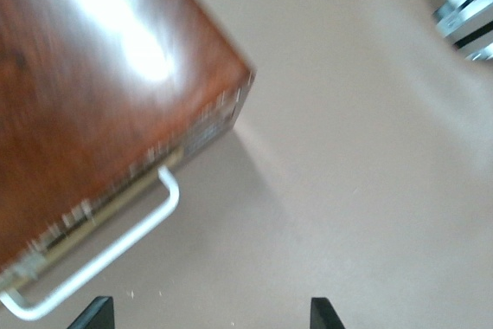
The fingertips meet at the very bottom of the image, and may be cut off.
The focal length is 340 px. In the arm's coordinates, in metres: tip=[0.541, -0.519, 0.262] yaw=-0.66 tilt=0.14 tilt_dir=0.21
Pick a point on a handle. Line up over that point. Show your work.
Handle: pixel (11, 299)
Spot straight below the gripper: (206, 240)
Gap right in the image ≈ -0.154 m
Gap up in the image ≈ -0.019 m
Image right, in the arm's axes = (cos(yaw), sin(yaw)) = (cos(-0.66), sin(-0.66)) = (0.790, -0.613)
Image up, in the arm's axes = (-sin(yaw), cos(yaw)) = (0.613, 0.790)
Move = gap right · image right + gap up · image up = -0.154 · (0.790, -0.613) + (-0.019) · (0.613, 0.790) = (-0.133, 0.079) m
Target = tip + move = (0.541, -0.519) + (-0.133, 0.079) = (0.408, -0.440) m
Distance to move = √((-0.133)² + 0.079²) = 0.155 m
Lined up before the move (within 0.02 m)? 0.155 ≥ 0.02, so no
